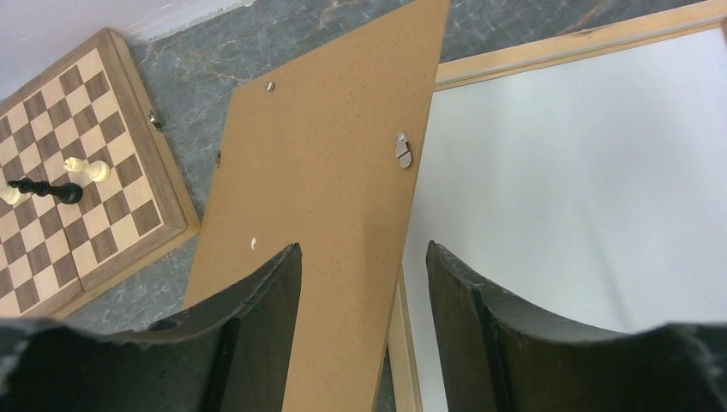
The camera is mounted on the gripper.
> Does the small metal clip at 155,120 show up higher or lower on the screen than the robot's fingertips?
higher
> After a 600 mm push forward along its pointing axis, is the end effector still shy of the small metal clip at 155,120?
no
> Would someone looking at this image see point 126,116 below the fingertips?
no
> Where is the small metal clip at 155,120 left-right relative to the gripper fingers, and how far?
246 mm left
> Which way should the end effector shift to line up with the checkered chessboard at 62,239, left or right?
left
